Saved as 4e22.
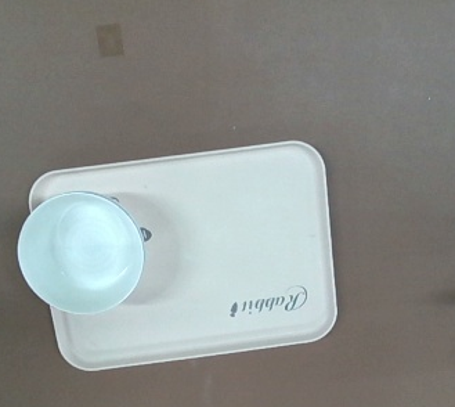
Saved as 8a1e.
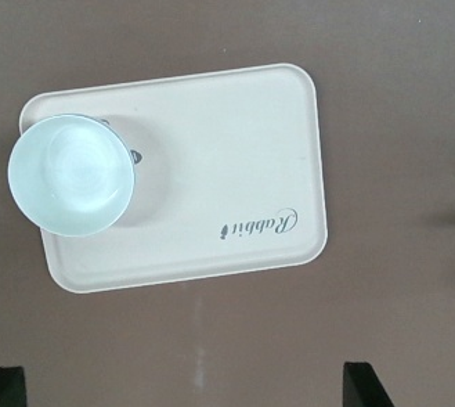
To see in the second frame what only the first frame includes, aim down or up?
Up.
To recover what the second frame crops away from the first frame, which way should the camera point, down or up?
Up.
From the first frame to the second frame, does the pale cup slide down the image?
No.
